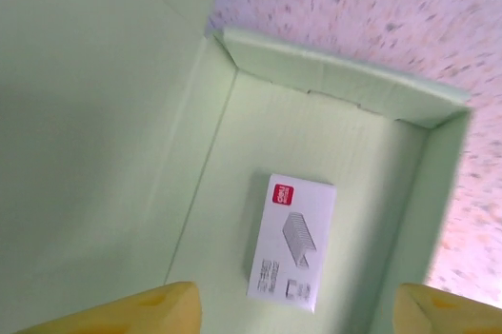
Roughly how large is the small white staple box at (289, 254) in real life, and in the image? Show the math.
Actual span ~ 5.3 cm
Opposite edges: (280, 302), (304, 181)
Apparent span = sqrt((304 - 280)**2 + (302 - 181)**2) = 123 px
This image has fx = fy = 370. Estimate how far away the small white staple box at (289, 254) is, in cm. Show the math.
Distance = focal length * actual span / apparent span = 370 * 5.3 / 123 = 15.9 cm
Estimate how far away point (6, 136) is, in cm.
8.2
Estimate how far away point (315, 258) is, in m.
0.159
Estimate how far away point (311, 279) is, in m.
0.158
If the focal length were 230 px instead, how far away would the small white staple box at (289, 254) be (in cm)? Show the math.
Distance = focal length * actual span / apparent span = 230 * 5.3 / 123 = 9.9 cm
